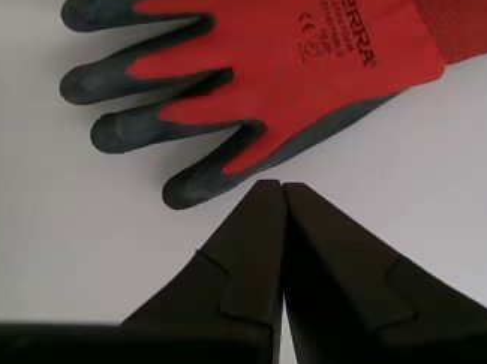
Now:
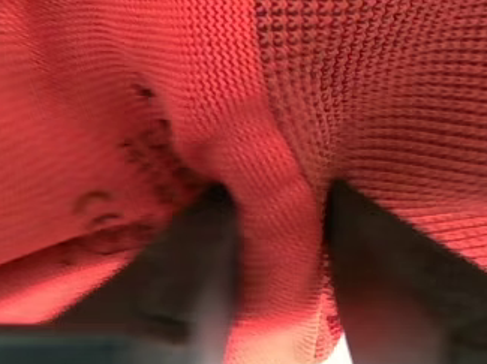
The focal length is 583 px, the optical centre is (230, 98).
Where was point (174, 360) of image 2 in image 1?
on the gripper
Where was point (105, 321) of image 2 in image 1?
on the gripper
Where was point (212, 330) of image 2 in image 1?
on the gripper
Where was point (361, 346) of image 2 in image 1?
on the gripper
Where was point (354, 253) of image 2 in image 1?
on the gripper
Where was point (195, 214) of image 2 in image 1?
on the gripper
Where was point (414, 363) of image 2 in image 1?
on the gripper
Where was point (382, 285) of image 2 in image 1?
on the gripper
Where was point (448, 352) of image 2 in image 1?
on the gripper
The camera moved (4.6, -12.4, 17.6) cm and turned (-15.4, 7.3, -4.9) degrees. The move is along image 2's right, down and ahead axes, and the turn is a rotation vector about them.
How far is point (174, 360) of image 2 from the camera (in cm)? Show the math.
Same point in image 1: it moves with the camera, so can't triangulate
Estimated depth ~ 5.0 cm
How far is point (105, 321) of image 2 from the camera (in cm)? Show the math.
Same point in image 1: it moves with the camera, so can't triangulate
Estimated depth ~ 5.7 cm
